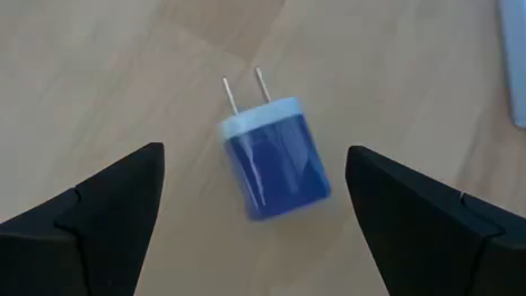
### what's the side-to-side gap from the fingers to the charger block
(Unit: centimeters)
right by 0.8 cm

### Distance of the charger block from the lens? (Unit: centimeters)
11.9 cm

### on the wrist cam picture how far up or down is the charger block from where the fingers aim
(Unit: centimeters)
down by 0.5 cm

